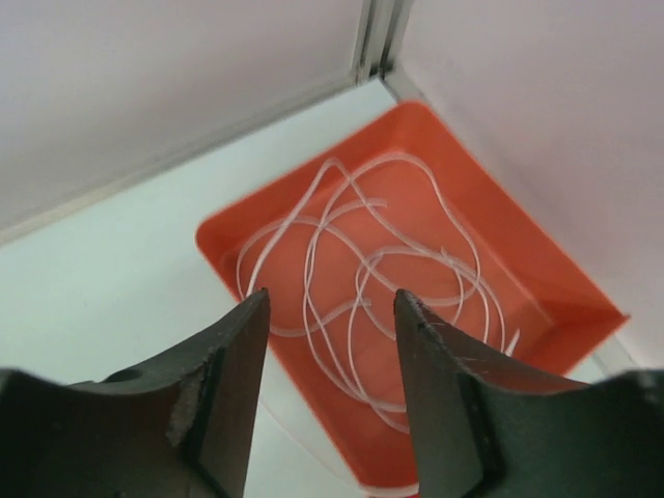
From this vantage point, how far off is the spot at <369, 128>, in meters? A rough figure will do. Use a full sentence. Relative to the camera, the spot at <369, 128> sits at a depth of 0.27 m.
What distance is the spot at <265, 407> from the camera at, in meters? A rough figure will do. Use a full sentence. The range from the camera to the spot at <265, 407> is 0.26 m.
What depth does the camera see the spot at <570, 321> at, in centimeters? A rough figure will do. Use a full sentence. The spot at <570, 321> lies at roughly 28 cm from the camera.
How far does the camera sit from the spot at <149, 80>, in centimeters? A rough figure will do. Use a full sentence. Relative to the camera, the spot at <149, 80> sits at a depth of 29 cm.
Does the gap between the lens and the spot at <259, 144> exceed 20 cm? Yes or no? yes
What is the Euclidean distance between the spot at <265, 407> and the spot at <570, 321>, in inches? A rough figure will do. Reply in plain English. Straight-line distance, the spot at <265, 407> to the spot at <570, 321>: 9 in.
